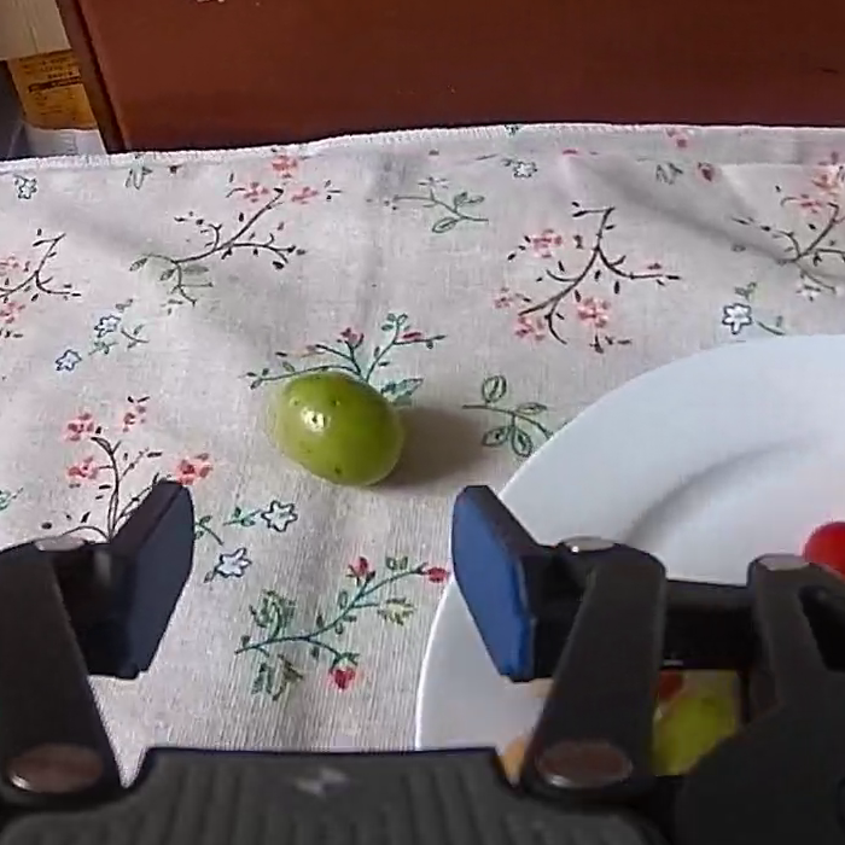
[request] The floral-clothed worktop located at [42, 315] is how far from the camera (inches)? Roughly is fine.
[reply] Roughly 12 in.
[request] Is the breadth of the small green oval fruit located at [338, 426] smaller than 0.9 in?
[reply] no
